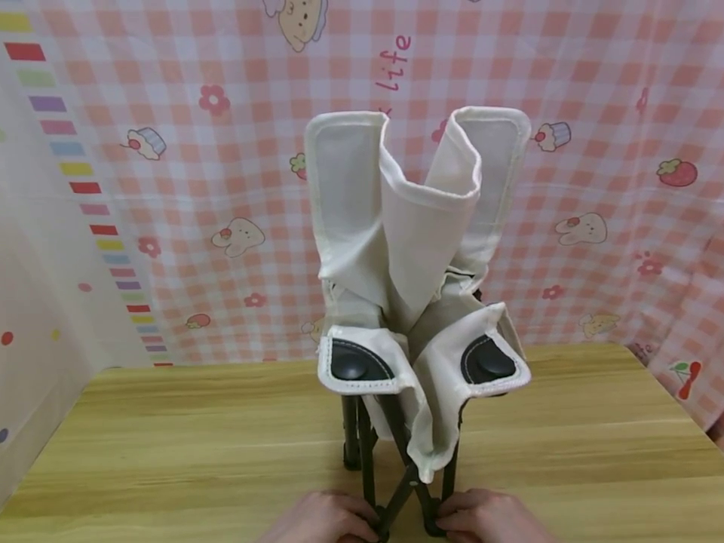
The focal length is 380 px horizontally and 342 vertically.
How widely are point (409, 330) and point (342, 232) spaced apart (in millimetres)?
135

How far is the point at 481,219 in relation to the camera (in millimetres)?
306

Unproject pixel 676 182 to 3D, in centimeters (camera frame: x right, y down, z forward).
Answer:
(42.3, -13.2, 50.9)

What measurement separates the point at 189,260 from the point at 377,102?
1.151 ft

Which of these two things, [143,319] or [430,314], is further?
[143,319]

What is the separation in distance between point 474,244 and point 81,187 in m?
0.491

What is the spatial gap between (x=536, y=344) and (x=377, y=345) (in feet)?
1.825

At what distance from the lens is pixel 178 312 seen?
613 millimetres

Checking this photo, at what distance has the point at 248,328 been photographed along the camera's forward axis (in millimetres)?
670

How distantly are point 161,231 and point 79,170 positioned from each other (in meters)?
0.121

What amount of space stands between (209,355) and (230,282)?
204 mm

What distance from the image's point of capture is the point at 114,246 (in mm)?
536

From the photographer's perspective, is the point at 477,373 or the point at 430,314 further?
the point at 430,314

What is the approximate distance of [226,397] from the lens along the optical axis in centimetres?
65.9

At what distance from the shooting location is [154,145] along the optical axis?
1.489 feet

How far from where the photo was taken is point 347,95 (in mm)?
444

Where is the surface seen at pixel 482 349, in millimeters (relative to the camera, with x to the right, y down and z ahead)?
(90, 65, 282)

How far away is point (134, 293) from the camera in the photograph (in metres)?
0.597

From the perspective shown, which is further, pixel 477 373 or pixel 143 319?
pixel 143 319

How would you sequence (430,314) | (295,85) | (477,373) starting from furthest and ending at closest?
(295,85) > (430,314) > (477,373)

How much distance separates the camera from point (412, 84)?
17.03 inches

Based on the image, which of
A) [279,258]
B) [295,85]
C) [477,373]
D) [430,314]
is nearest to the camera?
[477,373]

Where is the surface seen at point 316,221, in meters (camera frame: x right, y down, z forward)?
(-0.038, -0.046, 0.309)
